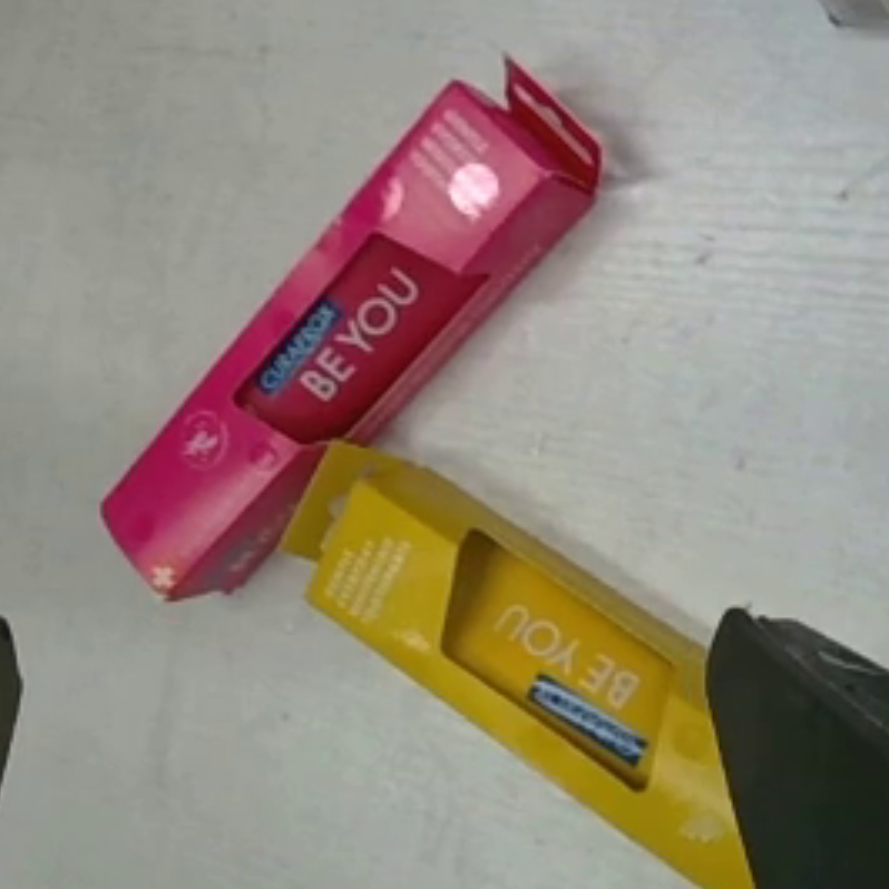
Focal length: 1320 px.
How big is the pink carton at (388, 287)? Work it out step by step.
Physical size ≈ 16.9 cm
Edges: (134, 563), (558, 104)
Apparent size = √((558 - 134)² + (563 - 104)²) = 625 px
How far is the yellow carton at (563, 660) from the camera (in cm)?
33.0
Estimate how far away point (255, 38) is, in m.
0.395
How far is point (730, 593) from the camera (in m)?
0.328
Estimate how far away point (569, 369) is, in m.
0.348
